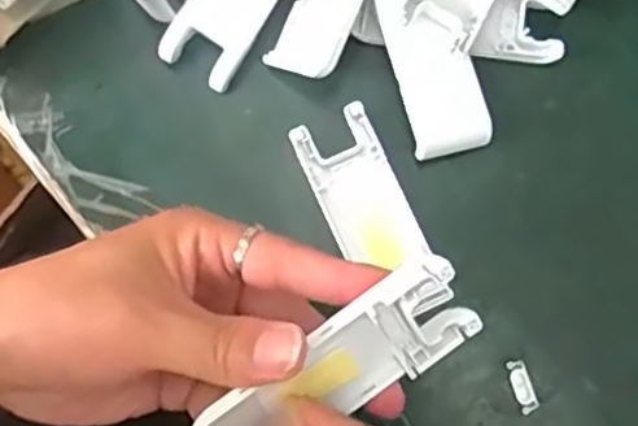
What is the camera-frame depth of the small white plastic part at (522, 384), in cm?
35.6
